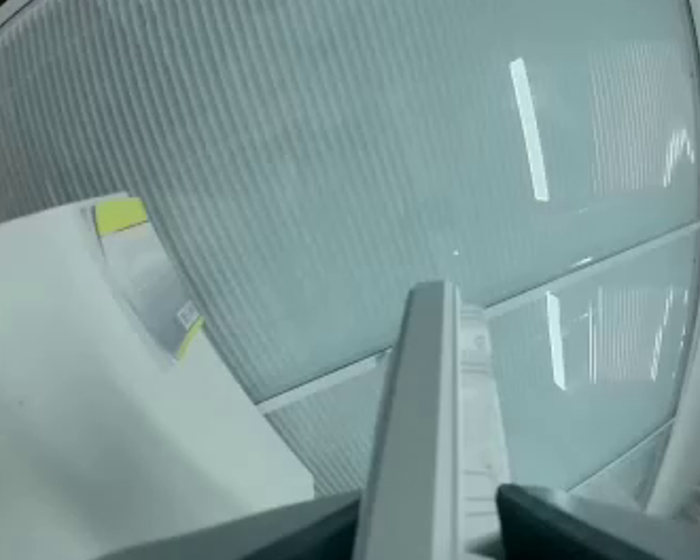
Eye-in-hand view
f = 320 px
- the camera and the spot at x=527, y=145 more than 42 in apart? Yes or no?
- No.
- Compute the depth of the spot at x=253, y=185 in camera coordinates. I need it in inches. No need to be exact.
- 17 in.
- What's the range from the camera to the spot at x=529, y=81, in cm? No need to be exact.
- 42 cm.
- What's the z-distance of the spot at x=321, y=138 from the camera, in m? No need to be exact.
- 0.42 m.
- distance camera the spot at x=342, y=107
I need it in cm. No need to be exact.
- 42 cm.
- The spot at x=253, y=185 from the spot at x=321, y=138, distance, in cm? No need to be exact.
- 10 cm.
